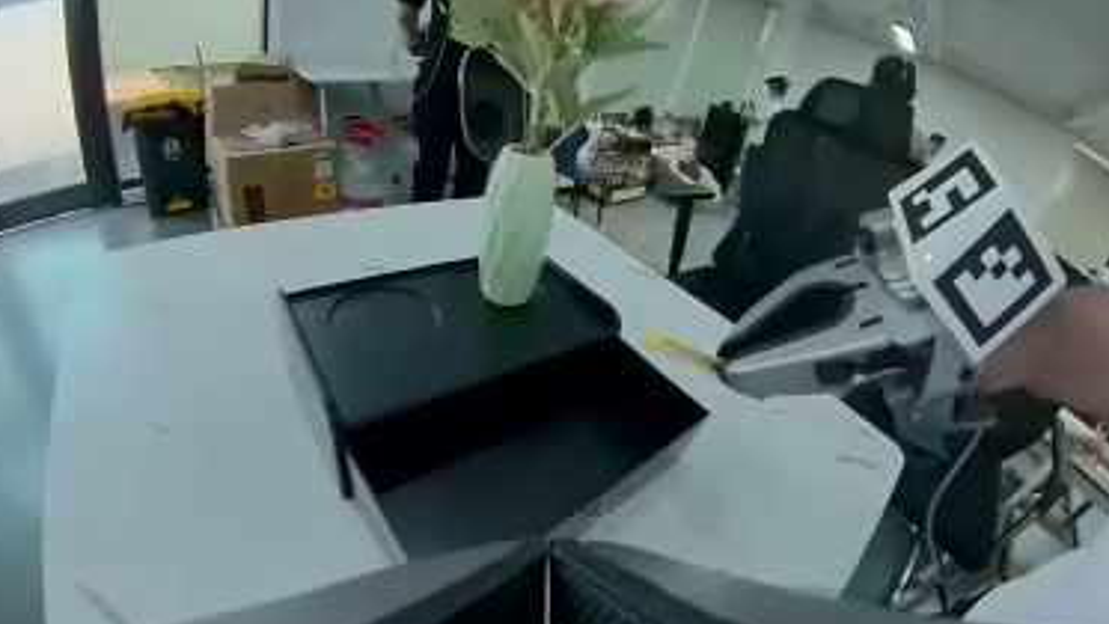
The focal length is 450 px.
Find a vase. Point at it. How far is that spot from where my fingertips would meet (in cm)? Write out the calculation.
Where the fingertips would meet: at (578, 530), depth: about 11.0 cm
Vase: at (521, 197), depth: about 32.4 cm
Ahead = object depth - fingertip depth = 32.4 - 11.0 = 21.4 cm
Right of the fingertips: about -2.7 cm
Down from the fingertips: about -14.7 cm
Distance = sqrt(ahead^2 + right^2 + down^2) = sqrt(21.4^2 + (-2.7)^2 + (-14.7)^2) = 26.1 cm
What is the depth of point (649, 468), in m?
0.30
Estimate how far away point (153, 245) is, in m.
0.45
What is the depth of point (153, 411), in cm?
28.2
